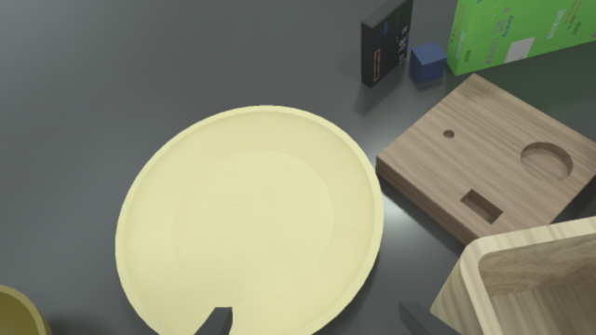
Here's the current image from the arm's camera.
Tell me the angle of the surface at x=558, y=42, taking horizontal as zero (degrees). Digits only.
90
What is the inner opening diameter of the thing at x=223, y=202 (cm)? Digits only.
15
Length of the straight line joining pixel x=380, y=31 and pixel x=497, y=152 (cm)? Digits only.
10
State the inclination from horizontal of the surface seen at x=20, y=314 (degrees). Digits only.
59
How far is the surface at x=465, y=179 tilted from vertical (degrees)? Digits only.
90
